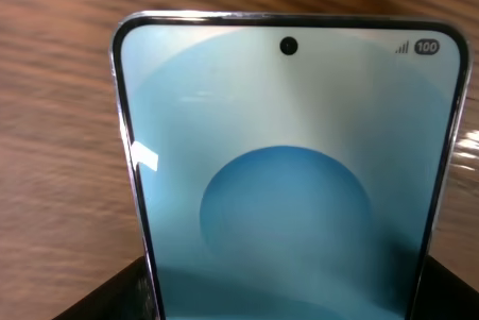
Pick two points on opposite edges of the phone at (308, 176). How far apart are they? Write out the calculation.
Real size ~ 6.6 cm
Edges: (131, 176), (444, 176)
Size in the image = 444 - 131 = 313 px
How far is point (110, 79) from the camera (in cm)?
7.6
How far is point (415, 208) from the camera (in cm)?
7.6
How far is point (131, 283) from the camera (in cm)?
7.4
